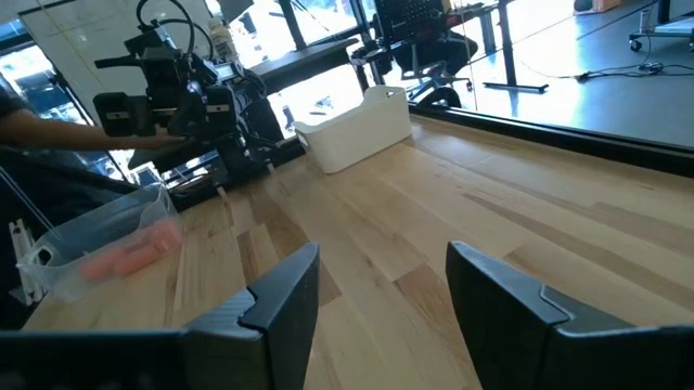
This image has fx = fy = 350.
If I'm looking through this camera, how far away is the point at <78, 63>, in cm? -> Around 105.6 centimetres.
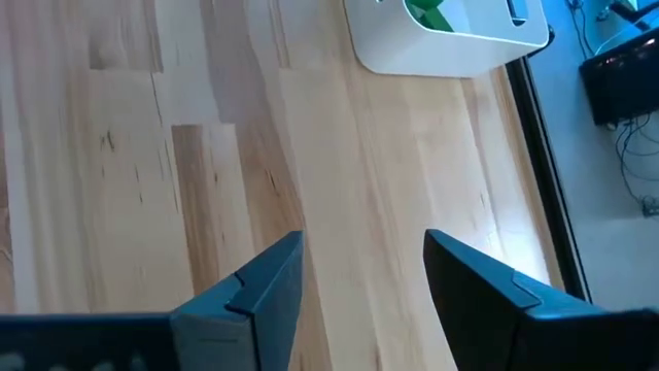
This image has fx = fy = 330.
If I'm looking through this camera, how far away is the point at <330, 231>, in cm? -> Around 27.7 centimetres.
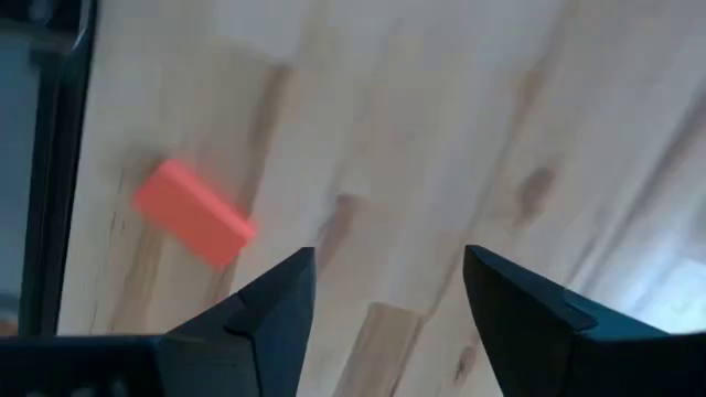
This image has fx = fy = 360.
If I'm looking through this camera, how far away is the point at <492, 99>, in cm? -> Around 19.9 centimetres.
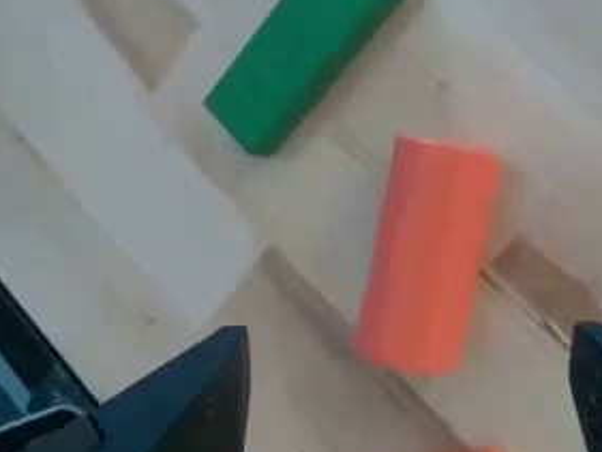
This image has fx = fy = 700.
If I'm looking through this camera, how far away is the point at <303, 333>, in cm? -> Around 22.6 centimetres.
